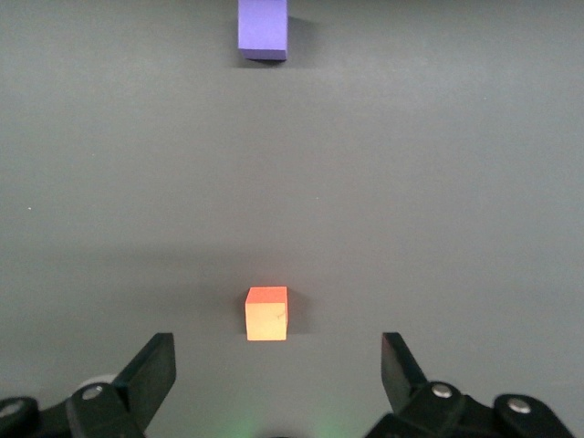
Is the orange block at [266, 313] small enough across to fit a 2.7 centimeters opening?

Nope

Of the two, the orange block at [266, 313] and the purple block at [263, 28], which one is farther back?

The orange block is further away.

